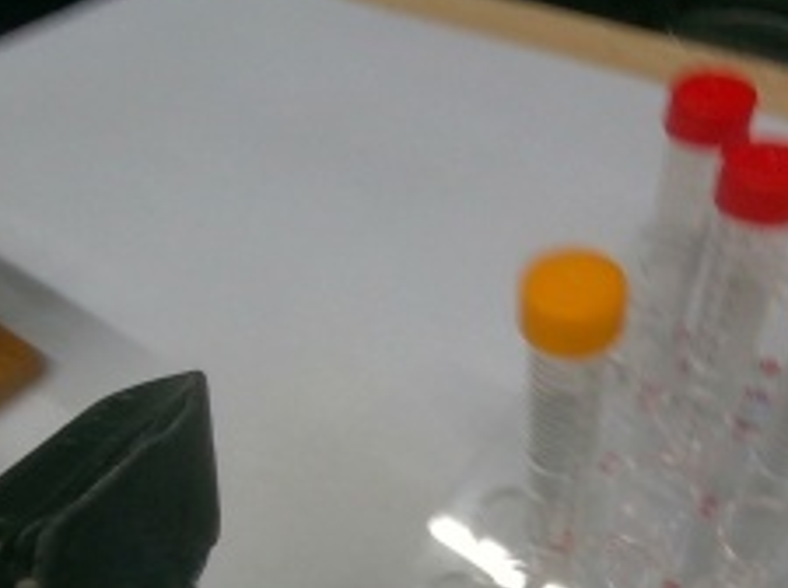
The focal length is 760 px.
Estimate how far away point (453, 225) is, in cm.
35.5
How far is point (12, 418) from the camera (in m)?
0.28
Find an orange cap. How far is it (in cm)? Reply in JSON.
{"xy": [572, 316], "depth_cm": 14.0}
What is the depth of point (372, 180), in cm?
38.1
